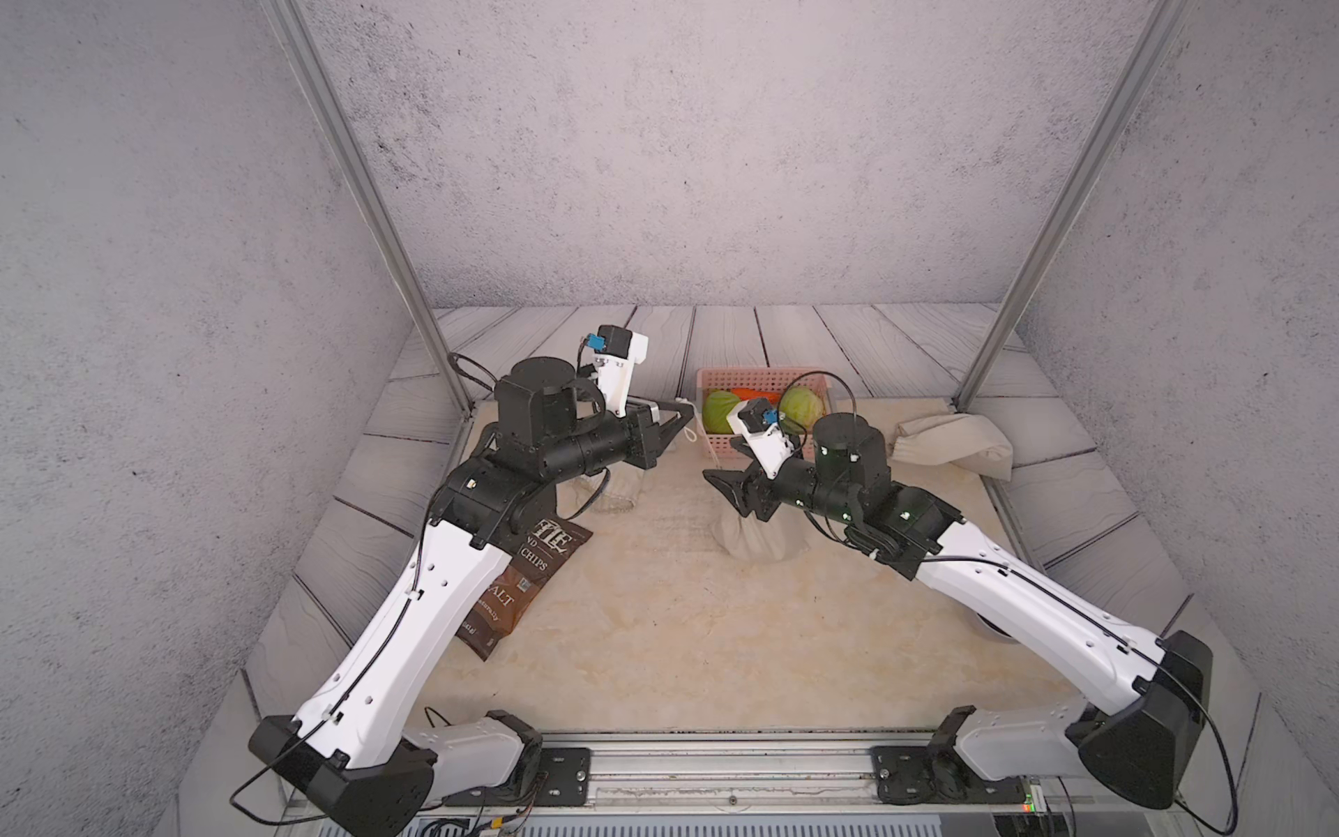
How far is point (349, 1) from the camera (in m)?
0.719
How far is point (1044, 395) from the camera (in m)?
1.000
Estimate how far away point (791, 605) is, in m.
0.916
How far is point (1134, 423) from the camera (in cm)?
80.2
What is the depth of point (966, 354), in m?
1.179
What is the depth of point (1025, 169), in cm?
88.4
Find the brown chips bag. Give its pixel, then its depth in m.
(551, 546), 0.955 m
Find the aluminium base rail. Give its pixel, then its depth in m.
(645, 774), 0.758 m
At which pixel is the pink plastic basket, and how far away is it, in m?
(800, 395), 1.136 m
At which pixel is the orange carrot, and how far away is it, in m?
(744, 393), 1.232 m
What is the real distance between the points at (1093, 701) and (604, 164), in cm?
93.4
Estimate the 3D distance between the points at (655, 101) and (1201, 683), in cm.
92.9
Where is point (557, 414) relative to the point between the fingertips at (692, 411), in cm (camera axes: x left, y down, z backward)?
12.1, 1.1, 15.1
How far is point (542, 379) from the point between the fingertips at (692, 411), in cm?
20.8
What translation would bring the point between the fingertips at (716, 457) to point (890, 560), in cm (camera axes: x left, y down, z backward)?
-15.9, 9.4, 18.9
